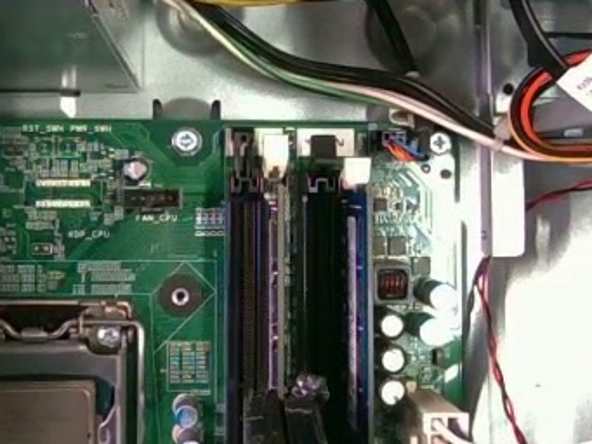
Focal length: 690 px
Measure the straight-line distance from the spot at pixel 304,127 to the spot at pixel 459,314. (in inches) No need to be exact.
3

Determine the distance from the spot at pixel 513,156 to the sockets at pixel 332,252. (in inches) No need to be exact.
3

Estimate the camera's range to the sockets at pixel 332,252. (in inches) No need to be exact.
7

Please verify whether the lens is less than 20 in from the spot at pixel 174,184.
Yes

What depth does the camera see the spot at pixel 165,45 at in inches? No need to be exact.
8

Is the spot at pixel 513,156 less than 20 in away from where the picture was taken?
Yes

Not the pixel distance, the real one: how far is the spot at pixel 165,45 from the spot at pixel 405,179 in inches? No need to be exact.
3

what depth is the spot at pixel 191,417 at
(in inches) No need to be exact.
8

